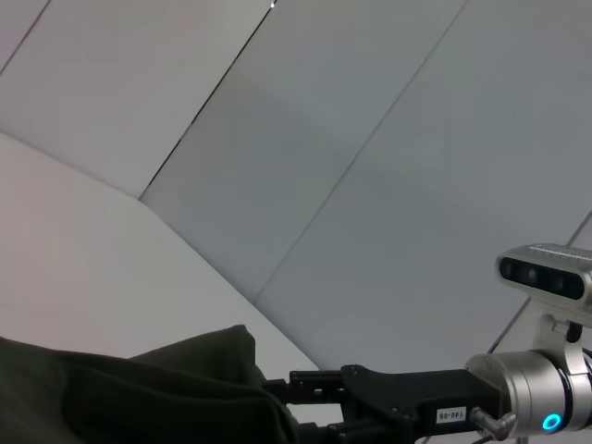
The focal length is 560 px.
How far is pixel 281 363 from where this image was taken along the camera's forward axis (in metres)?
0.813

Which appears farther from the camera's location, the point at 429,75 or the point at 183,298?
the point at 429,75

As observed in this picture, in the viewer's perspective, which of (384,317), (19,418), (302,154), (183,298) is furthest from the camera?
(302,154)

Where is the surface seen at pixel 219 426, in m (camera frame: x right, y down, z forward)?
(-0.043, 0.123, 0.347)

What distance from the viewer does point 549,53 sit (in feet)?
3.017

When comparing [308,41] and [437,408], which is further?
[308,41]

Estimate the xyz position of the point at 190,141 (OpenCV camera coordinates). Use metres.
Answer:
(-0.217, -0.183, 1.229)

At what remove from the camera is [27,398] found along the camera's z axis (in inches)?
13.46

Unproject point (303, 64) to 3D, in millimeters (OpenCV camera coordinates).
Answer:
(29, -327, 1141)

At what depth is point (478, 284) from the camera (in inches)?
34.55

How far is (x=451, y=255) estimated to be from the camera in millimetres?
909

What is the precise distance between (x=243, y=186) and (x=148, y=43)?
0.323m

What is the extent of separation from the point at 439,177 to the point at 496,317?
249mm

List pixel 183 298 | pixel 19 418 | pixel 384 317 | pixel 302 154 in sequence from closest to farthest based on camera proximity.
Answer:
pixel 19 418 < pixel 183 298 < pixel 384 317 < pixel 302 154

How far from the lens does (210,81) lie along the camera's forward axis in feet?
3.977

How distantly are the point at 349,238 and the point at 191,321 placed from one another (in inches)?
15.12

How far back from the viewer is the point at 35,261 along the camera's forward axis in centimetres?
56.4

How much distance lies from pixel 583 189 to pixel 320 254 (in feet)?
1.415

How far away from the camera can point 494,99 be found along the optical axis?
0.944 metres

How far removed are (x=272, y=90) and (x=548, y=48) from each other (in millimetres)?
515

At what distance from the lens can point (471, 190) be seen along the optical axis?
3.028 feet

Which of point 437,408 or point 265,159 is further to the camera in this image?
point 265,159

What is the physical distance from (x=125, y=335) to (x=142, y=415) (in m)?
0.200
